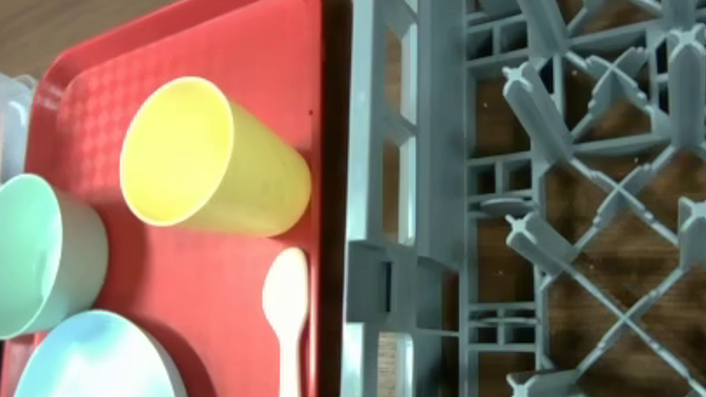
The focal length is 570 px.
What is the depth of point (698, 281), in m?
0.23
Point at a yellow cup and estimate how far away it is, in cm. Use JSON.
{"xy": [204, 148], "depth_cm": 31.8}
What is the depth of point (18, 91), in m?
0.48
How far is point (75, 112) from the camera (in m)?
0.47
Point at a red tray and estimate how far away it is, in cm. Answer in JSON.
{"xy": [233, 35], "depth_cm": 39.0}
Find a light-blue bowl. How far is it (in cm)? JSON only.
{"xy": [99, 390], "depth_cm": 39.9}
